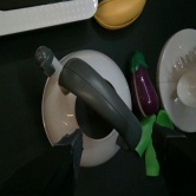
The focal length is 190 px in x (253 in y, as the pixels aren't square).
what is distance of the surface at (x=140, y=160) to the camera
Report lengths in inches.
I'd say 12.9 inches.
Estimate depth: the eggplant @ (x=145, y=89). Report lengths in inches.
Estimated at 11.5 inches.
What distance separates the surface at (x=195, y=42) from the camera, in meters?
I'd estimate 0.358 meters.
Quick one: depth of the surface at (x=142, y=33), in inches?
Approximately 13.2 inches.
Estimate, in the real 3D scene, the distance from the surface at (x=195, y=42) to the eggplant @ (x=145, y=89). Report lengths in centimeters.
I get 15.1 centimeters.
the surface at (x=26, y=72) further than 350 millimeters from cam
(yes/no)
No.
